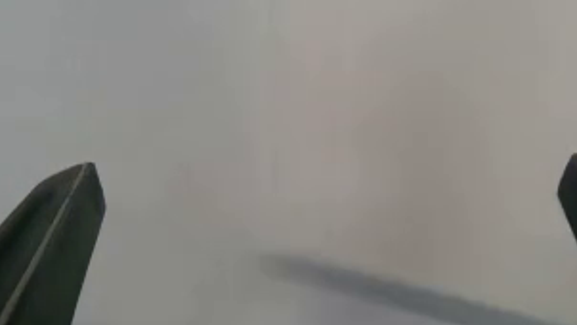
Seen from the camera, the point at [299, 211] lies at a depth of 28.7 in.
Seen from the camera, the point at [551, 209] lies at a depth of 24.4 in.
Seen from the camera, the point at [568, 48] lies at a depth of 20.7 in.
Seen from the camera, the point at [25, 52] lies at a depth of 17.7 in.
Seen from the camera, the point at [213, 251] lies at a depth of 27.8 in.
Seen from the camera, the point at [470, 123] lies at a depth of 23.2 in.
